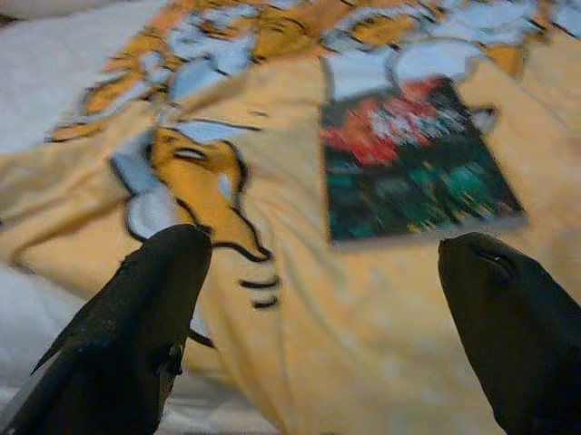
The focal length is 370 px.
**Question:** Please tell me whether the spot at [30, 321] or the spot at [480, 348] is farther from the camera.
A) the spot at [480, 348]
B) the spot at [30, 321]
**Answer:** B)

**Question:** I'd like the distance from the camera to the spot at [473, 129].
A) 169 mm
B) 321 mm
**Answer:** B)

**Question:** Which one's further back, the spot at [221, 315] or the spot at [34, 195]?
A) the spot at [221, 315]
B) the spot at [34, 195]
**Answer:** B)

**Question:** Can you see whether the spot at [453, 187] or the spot at [127, 278] is farther from the camera?
A) the spot at [127, 278]
B) the spot at [453, 187]
**Answer:** B)

**Question:** how far between the spot at [30, 321] and the spot at [473, 129]
A) 433 mm
B) 1194 mm
C) 607 mm
D) 851 mm
**Answer:** A)

